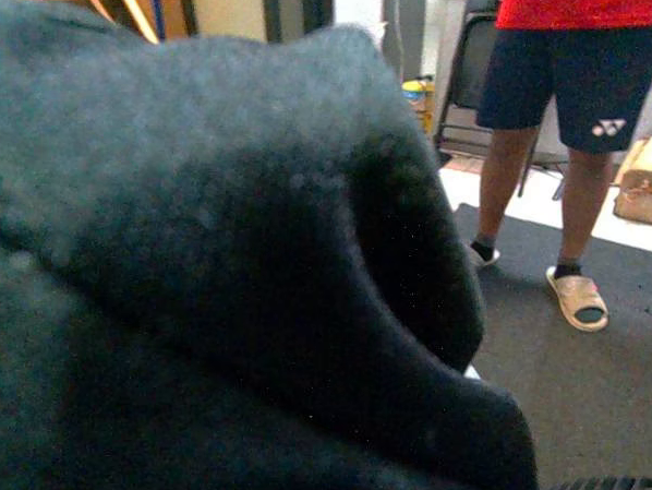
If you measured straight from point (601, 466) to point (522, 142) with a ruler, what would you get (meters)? 0.733 m
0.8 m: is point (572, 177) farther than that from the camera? yes
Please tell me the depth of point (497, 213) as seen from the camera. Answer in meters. 1.246 m
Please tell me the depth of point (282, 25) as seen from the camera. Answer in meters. 0.867 m
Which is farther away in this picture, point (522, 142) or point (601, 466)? point (522, 142)
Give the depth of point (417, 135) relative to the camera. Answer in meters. 0.065 m
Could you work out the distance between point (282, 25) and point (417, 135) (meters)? 0.908 m
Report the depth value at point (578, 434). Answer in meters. 0.883 m
